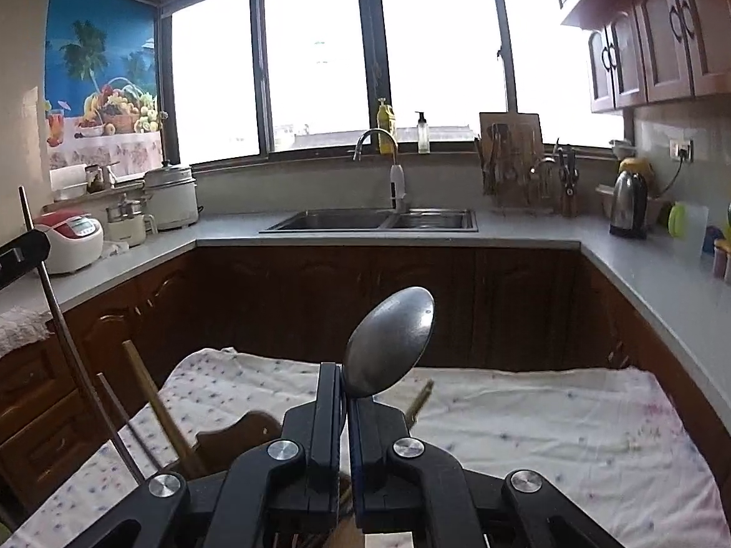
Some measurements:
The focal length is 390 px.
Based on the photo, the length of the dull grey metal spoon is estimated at 1.4in.
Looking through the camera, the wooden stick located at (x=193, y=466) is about 10.1in away.
